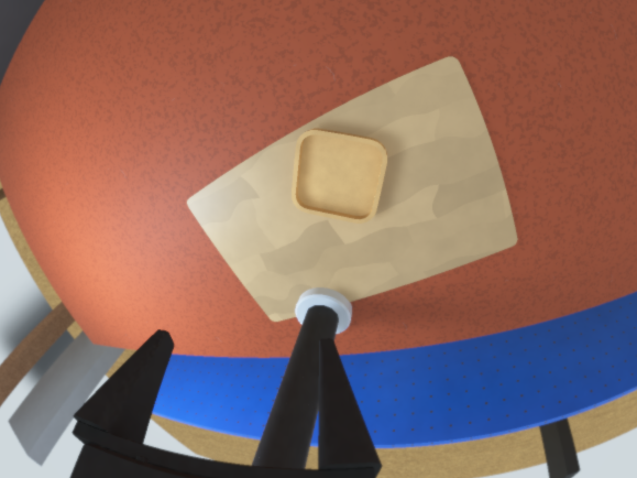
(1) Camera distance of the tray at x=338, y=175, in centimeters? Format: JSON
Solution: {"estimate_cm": 35.5}
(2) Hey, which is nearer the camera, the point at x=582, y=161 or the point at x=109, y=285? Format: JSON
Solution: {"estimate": "point at x=582, y=161"}
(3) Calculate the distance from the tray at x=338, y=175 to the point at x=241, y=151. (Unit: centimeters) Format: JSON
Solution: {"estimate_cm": 13.4}
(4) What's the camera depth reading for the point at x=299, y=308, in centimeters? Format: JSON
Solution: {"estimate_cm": 45.7}
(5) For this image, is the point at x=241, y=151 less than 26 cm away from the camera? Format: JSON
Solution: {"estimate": false}
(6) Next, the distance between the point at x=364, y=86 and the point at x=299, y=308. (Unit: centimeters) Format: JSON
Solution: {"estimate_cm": 33.4}
